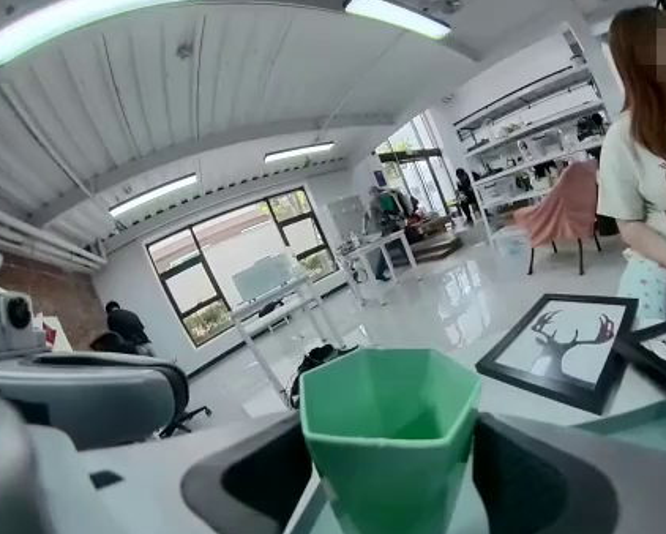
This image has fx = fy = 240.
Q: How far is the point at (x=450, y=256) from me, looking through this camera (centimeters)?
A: 358
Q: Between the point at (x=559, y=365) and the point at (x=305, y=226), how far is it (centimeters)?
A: 535
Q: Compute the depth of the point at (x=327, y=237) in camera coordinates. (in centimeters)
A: 524
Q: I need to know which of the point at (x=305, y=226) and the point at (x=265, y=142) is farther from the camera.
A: point at (x=305, y=226)
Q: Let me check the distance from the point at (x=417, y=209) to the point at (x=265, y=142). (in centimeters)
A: 340
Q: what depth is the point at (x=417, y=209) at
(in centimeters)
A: 518
